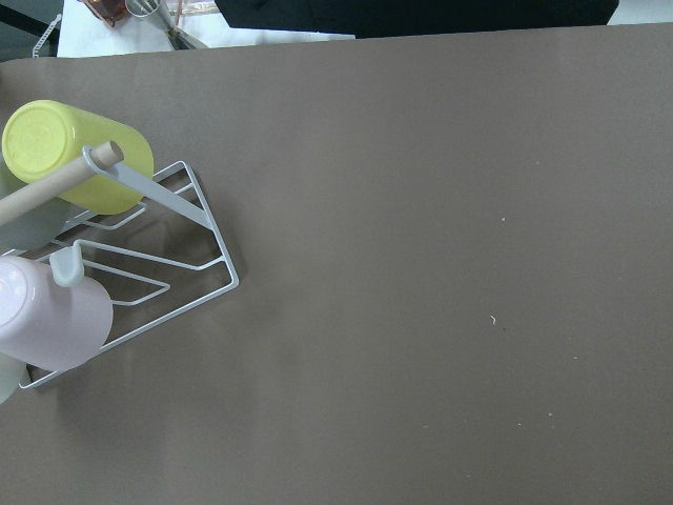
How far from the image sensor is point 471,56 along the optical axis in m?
0.446

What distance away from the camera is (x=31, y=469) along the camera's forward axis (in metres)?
0.450

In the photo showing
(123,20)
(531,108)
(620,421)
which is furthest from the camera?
(123,20)

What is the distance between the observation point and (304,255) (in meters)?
0.442

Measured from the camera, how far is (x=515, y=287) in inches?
16.11

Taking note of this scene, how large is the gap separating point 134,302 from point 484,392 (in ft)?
1.048

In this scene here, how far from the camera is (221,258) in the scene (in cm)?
44.3

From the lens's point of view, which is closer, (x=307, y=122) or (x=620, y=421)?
(x=620, y=421)

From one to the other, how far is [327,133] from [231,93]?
0.106 metres

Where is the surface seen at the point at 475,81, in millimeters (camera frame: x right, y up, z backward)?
(125, 157, -442)

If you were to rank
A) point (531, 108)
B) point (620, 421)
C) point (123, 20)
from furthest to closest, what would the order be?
point (123, 20) → point (531, 108) → point (620, 421)

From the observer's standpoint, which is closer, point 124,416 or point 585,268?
point 585,268

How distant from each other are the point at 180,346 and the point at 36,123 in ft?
0.719

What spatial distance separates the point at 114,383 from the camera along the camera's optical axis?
1.478ft

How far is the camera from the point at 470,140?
0.435 metres

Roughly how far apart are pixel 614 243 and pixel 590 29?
19.3cm

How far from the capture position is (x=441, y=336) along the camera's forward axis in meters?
0.412

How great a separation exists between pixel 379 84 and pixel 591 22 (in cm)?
20.8

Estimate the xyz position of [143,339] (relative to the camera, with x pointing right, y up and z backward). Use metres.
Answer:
(-0.179, -0.078, -0.453)

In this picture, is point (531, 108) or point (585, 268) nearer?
point (585, 268)

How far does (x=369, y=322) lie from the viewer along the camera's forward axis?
0.423 m

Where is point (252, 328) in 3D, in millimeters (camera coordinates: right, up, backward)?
(-75, -66, -438)
